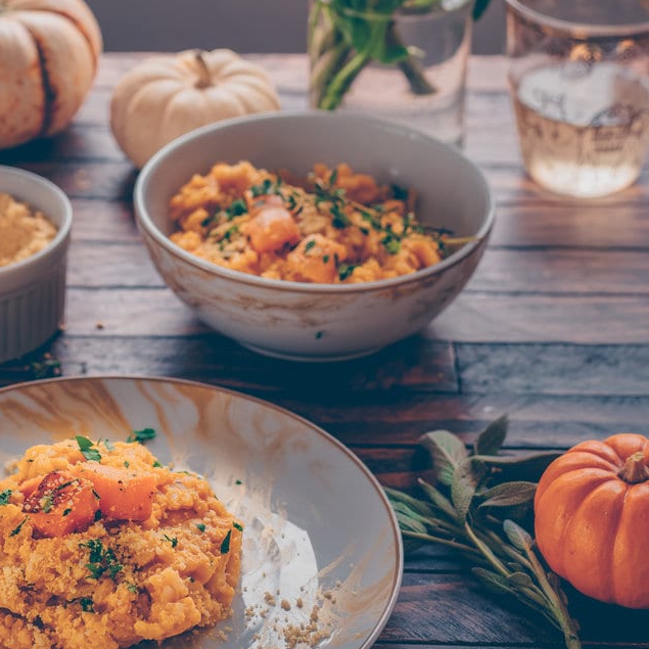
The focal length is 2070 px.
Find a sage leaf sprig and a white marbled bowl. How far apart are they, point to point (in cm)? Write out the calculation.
Sage leaf sprig: at (489, 523), depth ≈ 78.4 cm
White marbled bowl: at (318, 304), depth ≈ 82.5 cm
Gap in the image plane ≈ 10.0 cm
Depth gap = 82.5 - 78.4 = 4.1 cm
Total distance = √(gap in the image plane² + depth gap²) = √(10.0² + 4.1²) = 10.8 cm
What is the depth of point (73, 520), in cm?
73.1
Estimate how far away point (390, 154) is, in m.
0.938
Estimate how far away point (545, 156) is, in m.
0.992
